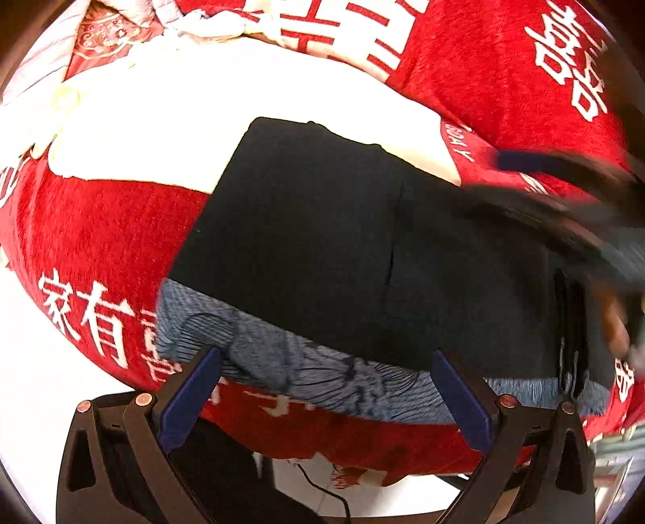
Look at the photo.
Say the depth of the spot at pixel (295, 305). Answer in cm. ~11 centimetres.
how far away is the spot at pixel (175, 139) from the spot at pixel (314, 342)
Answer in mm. ~180 millimetres.
